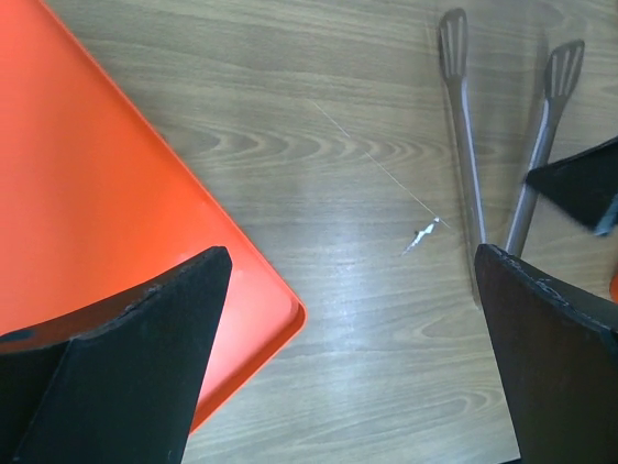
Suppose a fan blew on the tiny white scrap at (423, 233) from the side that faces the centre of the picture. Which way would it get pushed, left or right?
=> Right
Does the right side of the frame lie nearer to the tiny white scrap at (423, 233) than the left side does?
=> Yes
